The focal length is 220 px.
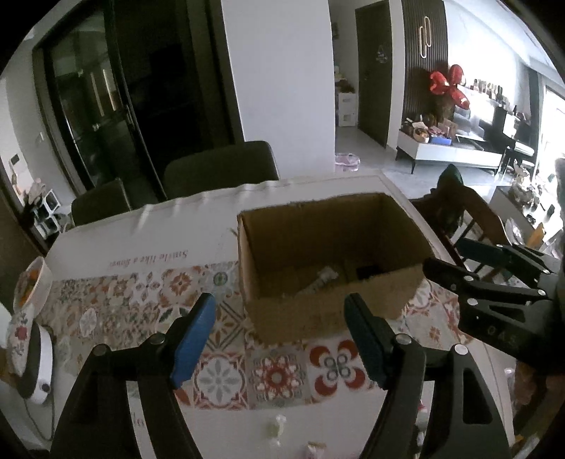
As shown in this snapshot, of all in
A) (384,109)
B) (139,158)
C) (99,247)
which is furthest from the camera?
(384,109)

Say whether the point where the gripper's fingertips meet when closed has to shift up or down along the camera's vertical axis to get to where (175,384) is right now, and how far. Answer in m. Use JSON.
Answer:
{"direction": "down", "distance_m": 0.019}

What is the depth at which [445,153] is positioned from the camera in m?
1.774

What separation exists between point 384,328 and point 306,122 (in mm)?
1397

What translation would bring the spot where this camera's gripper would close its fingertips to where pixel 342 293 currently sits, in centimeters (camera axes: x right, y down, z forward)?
(6.4, 2.0, 8.3)

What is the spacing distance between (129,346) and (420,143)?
2506mm

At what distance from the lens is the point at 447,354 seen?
0.062 meters

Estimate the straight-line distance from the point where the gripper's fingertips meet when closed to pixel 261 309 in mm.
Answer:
95

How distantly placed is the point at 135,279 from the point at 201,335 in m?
0.461

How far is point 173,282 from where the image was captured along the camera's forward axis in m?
0.419

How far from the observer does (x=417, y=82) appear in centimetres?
154.1

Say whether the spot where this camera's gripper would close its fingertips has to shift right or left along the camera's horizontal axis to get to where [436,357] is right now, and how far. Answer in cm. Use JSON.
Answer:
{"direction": "right", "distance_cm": 6.5}

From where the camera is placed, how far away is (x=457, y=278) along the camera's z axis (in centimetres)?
10.5

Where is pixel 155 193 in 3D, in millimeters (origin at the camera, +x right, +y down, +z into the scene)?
(-1023, -387, 1553)

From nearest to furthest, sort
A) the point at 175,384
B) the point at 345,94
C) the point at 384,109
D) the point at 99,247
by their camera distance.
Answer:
the point at 175,384 < the point at 99,247 < the point at 384,109 < the point at 345,94

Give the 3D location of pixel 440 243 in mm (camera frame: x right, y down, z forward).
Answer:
(376, 8, 408)

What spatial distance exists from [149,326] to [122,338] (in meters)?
0.076

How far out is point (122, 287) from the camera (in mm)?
417

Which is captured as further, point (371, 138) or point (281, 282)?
point (371, 138)

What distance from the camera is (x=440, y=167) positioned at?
2.046 metres

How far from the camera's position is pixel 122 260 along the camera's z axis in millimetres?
482

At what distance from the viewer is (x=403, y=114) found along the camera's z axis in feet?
6.099

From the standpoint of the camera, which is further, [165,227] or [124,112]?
[124,112]

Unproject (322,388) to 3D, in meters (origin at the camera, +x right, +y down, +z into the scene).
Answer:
(0.062, 0.216, 0.258)

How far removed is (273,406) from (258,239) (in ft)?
0.851

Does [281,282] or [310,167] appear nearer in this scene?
[281,282]

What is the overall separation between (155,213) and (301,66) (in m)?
1.117
